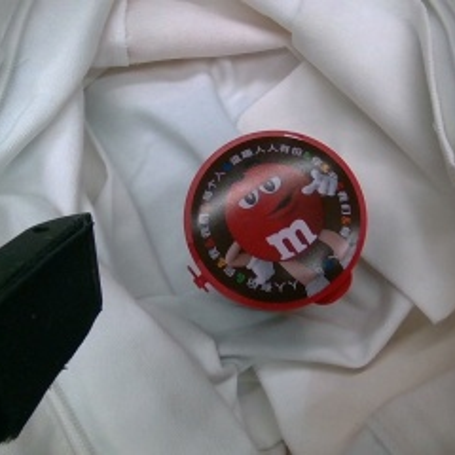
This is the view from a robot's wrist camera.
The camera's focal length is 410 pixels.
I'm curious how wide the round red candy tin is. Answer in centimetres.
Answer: 6.3
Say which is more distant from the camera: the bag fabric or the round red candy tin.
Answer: bag fabric
